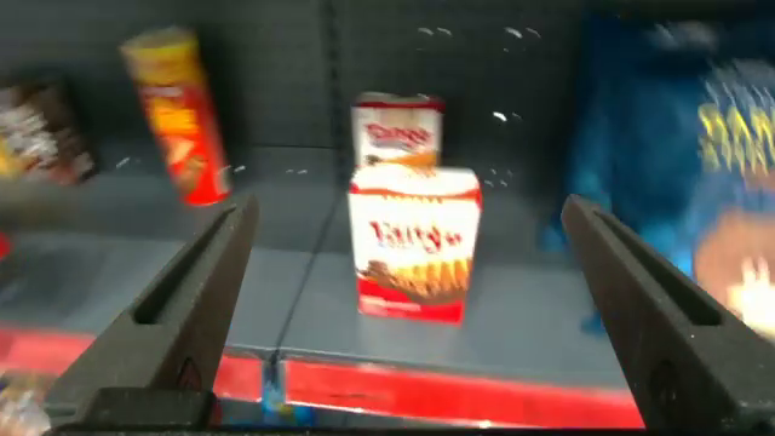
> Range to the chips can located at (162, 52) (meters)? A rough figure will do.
Somewhere near 0.44 m.
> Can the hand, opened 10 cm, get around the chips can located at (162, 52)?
Yes
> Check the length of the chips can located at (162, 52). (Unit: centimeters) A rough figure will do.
22 cm, roughly.
